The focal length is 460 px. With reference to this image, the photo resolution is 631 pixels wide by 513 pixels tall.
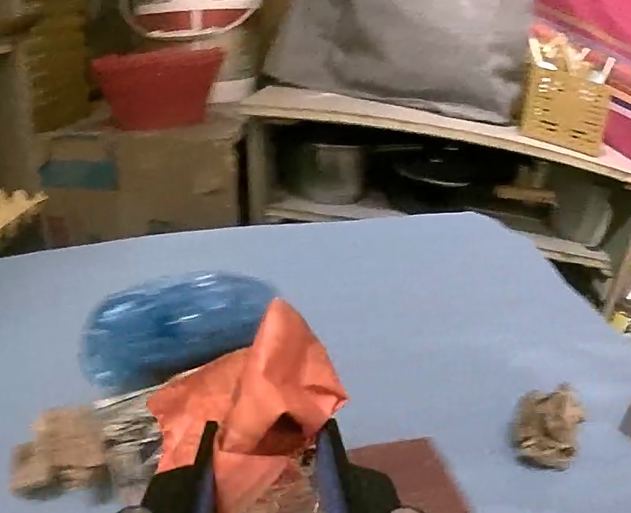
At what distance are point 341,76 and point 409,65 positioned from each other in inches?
5.89

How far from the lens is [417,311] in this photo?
1.173ft

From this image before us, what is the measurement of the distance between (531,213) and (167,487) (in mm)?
977

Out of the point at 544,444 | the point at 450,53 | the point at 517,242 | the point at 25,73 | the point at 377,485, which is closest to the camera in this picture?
the point at 377,485

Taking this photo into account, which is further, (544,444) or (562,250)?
(562,250)

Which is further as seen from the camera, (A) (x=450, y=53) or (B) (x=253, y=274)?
(A) (x=450, y=53)

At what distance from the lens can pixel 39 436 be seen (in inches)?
7.07

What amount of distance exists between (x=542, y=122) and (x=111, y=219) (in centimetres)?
74.5

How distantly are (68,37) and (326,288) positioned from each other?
2.492ft

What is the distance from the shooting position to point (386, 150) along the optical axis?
0.87 m

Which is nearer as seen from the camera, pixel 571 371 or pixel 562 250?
pixel 571 371

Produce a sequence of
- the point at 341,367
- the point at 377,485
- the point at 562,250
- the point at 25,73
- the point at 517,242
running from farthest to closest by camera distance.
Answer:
1. the point at 562,250
2. the point at 25,73
3. the point at 517,242
4. the point at 341,367
5. the point at 377,485

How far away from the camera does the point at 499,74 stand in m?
0.73

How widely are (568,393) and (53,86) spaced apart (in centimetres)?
89.8

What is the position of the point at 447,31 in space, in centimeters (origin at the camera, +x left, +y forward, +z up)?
(-23.4, 71.2, 39.2)

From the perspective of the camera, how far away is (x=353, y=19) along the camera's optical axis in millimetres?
773

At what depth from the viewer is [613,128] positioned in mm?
972

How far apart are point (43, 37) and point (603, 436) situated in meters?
0.96

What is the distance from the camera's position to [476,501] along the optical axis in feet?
0.69

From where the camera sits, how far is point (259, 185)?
798 millimetres

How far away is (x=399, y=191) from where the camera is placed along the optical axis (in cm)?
86.7

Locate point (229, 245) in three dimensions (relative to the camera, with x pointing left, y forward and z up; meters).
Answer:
(0.079, 0.422, 0.011)

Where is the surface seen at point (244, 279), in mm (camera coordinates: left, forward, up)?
(38, 247, -12)
